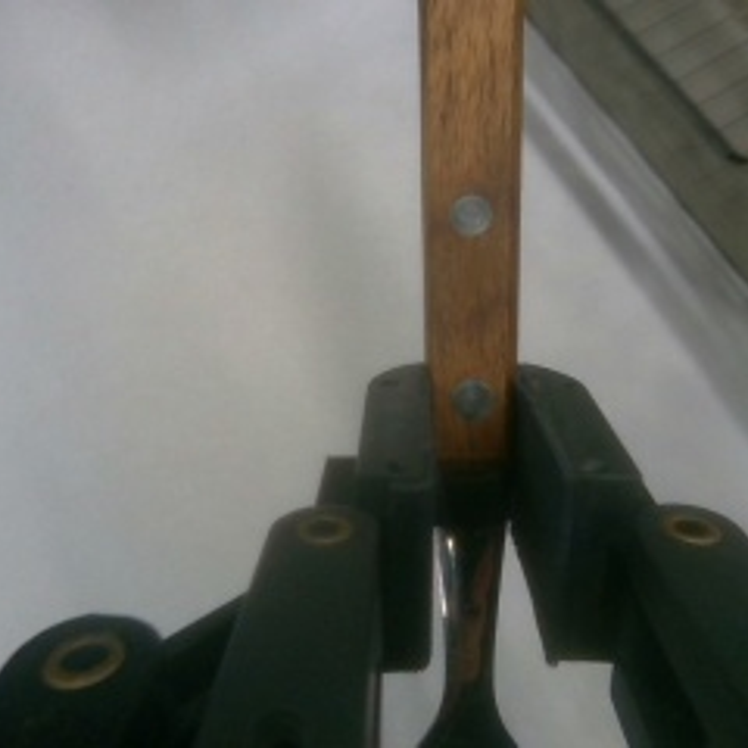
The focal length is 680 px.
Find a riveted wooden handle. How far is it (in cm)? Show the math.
Position in the image: (472, 303)
Endpoints: (425, 233), (518, 233)
Size in pixels = 518 - 425 = 93 px
Physical size: about 1.2 cm
Depth = focal length * physical size / size in pixels = 680 * 1.2 / 93 = 8.8 cm
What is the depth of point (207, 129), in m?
0.21
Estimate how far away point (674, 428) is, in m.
0.17
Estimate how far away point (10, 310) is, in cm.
19.9
